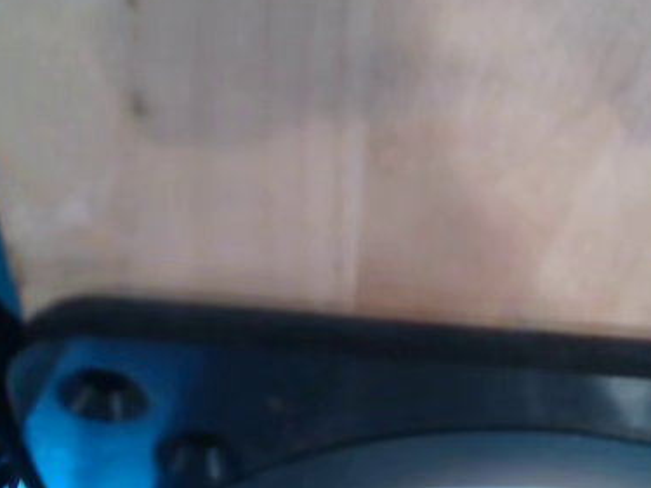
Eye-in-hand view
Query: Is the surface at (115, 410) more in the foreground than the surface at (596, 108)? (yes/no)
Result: No
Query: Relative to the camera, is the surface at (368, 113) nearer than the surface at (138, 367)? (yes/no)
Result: Yes
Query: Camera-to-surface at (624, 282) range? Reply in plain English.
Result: I'd estimate 123 mm.
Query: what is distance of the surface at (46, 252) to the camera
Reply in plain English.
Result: The surface at (46, 252) sits about 128 mm away.
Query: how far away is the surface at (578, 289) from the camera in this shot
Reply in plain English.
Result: It's 125 mm away.
